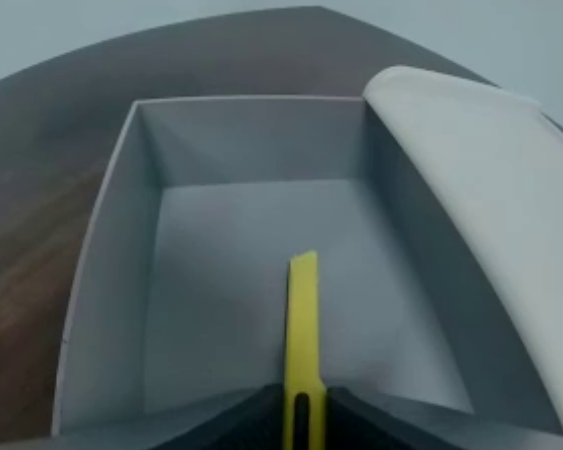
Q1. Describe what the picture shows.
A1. A slim yellow piece at the gripper points into an open, empty pale rectangular box, with a white flap or sheet along its right side.

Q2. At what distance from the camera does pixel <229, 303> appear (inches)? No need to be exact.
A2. 5in

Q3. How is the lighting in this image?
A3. Dim, with a cool bluish tint

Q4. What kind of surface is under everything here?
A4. A dark brownish tabletop with a curved edge

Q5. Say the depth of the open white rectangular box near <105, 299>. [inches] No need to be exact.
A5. 4in

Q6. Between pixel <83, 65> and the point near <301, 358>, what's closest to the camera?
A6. the point near <301, 358>

